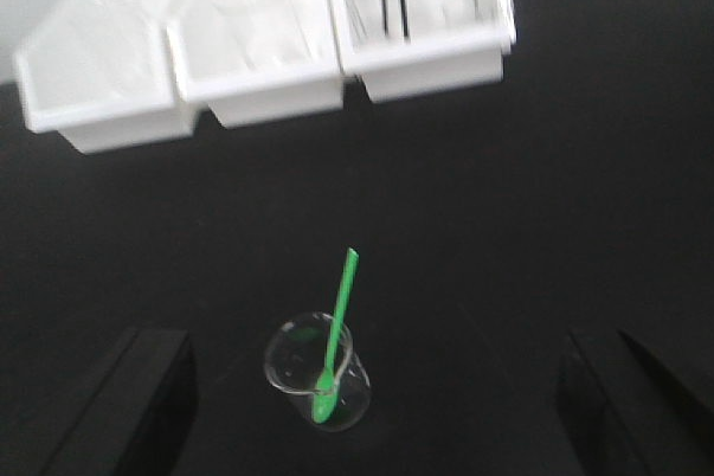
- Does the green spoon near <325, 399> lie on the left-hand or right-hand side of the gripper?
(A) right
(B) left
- B
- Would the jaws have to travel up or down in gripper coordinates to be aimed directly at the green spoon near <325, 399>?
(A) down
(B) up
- A
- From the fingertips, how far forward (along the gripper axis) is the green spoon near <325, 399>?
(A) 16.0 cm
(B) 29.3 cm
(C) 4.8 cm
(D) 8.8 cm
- A
